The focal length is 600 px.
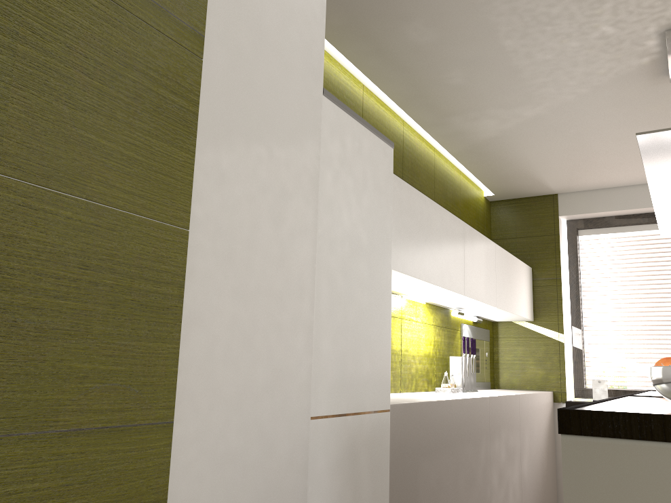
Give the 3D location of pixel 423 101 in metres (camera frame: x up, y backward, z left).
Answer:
(0.83, -3.31, -0.49)

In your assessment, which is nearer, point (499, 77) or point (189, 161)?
point (189, 161)

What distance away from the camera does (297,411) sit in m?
1.66

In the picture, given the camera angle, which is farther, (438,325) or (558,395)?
(558,395)

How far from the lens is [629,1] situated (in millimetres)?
2367

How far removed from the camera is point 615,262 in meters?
4.79

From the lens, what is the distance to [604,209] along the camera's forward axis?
4.72 metres

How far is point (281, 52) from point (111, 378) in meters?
1.03

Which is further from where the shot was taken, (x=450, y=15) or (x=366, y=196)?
(x=450, y=15)

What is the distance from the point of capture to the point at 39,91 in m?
1.05

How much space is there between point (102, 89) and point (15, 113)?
0.65 ft

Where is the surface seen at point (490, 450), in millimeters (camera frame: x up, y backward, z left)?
(-1050, -3173, -820)

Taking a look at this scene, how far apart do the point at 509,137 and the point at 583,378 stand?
83.9 inches

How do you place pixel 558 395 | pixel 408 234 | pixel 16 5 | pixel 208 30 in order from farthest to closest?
1. pixel 558 395
2. pixel 408 234
3. pixel 208 30
4. pixel 16 5

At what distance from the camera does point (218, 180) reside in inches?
56.9

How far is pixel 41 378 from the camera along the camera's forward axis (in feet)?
3.33

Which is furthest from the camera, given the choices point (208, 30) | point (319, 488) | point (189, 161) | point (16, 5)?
point (319, 488)

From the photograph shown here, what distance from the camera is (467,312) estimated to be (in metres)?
4.33

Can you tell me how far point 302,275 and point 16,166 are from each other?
87 centimetres

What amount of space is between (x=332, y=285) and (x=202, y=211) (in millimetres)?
607

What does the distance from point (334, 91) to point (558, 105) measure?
1284 mm

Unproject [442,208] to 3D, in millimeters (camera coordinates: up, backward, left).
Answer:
(228, -3176, -567)

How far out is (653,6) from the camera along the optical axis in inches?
94.4
